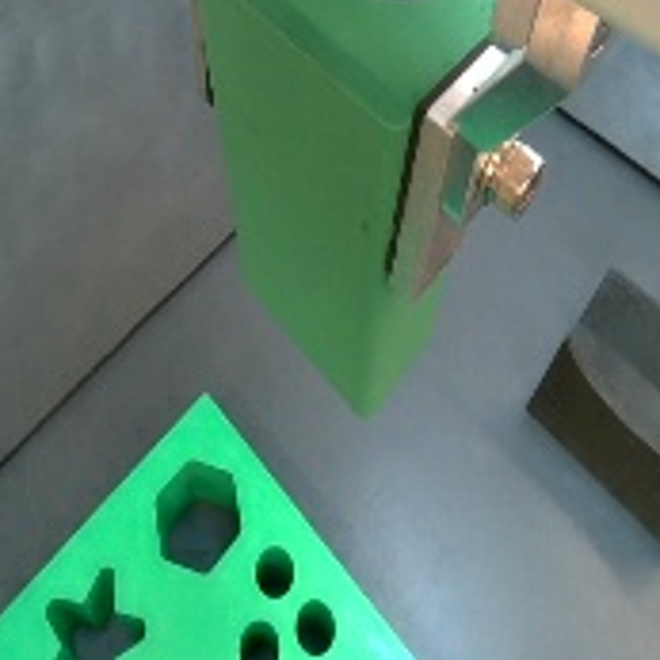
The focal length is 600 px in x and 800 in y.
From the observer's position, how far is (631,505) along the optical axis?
1.425 ft

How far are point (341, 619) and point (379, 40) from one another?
0.916 ft

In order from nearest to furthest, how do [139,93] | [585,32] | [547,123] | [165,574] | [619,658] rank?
[585,32], [165,574], [619,658], [139,93], [547,123]

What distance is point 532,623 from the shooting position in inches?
15.78

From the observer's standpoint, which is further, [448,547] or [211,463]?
[448,547]

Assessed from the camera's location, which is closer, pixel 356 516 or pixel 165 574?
pixel 165 574

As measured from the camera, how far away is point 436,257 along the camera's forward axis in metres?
0.13

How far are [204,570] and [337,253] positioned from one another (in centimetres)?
29.0

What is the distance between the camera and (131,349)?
45.6cm

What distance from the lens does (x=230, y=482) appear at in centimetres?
37.9

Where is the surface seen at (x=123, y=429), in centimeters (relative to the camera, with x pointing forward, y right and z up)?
(42.9, -15.0, -5.4)

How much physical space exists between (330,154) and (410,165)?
1.8 cm

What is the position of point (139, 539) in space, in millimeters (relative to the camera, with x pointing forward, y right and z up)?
(348, -112, -92)

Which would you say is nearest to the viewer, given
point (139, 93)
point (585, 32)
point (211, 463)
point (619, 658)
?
point (585, 32)

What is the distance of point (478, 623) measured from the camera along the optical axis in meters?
0.40

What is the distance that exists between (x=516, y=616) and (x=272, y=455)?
17.7 cm

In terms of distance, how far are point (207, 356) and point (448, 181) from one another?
367 mm

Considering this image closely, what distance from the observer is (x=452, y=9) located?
120mm

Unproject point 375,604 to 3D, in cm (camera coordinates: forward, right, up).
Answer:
(39.6, 2.9, -13.2)

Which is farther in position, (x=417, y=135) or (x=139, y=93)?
(x=139, y=93)

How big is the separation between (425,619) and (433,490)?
6.6cm

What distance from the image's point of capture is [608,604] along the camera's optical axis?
0.41 m

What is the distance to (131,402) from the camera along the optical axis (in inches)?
17.23
